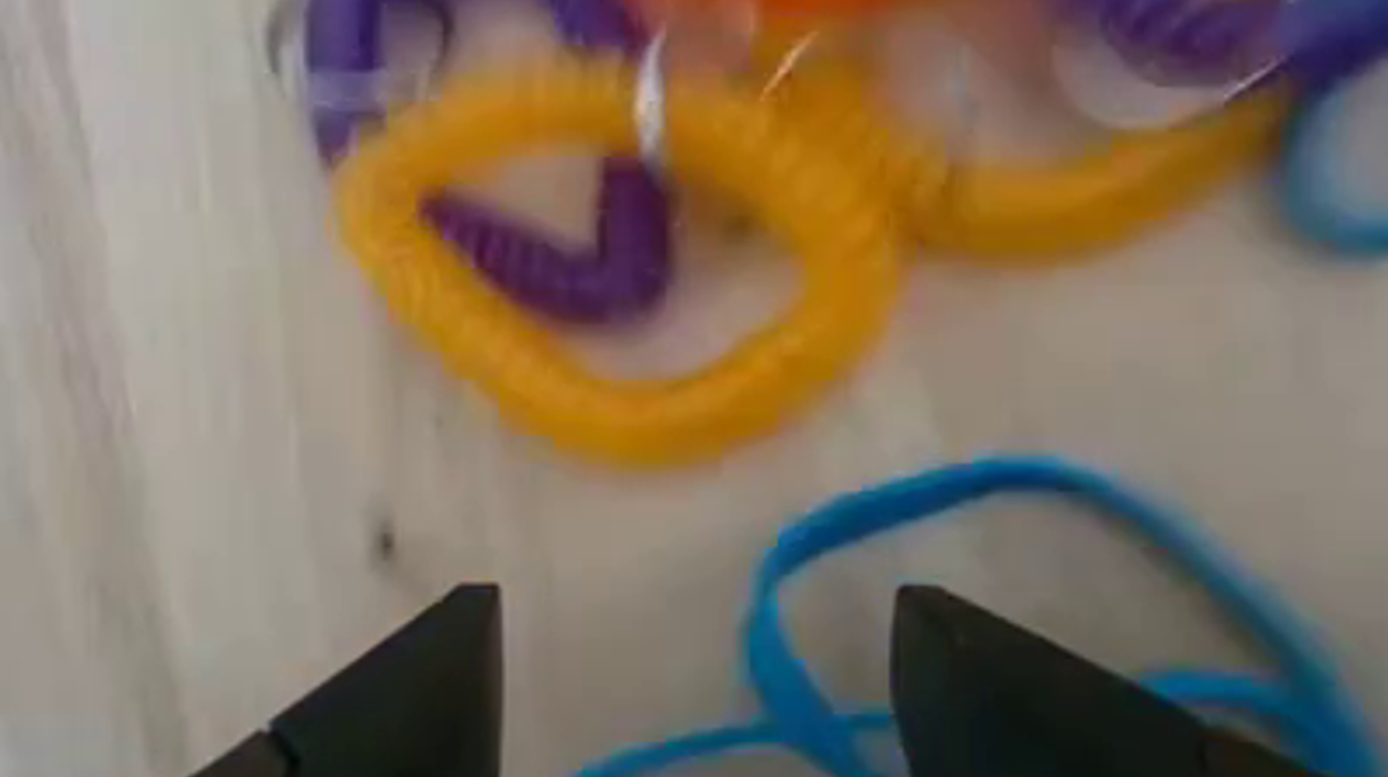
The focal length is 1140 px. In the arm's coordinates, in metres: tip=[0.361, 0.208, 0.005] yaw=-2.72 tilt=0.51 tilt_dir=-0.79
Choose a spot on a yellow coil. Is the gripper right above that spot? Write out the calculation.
Yellow coil: at (622, 419)
Going straight down, the gripper lands at: (729, 626)
Offset right in the image ~ -0.011 m
Offset up in the image ~ 0.022 m
Image right, in the arm's axes = (cos(yaw), sin(yaw)) = (cos(-2.72), sin(-2.72)) = (-0.912, -0.409)
Image up, in the arm's axes = (-sin(yaw), cos(yaw)) = (0.409, -0.912)
Move = offset right * image right + offset up * image up = -0.011 * (-0.912, -0.409) + 0.022 * (0.409, -0.912) = (0.019, -0.016) m
Target = tip + move = (0.361, 0.208) + (0.019, -0.016) = (0.380, 0.192) m
Length of the move = sqrt(0.019**2 + (-0.016)**2) = 0.025 m
Lined up (within 0.02 m)? 0.025 >= 0.02, so no
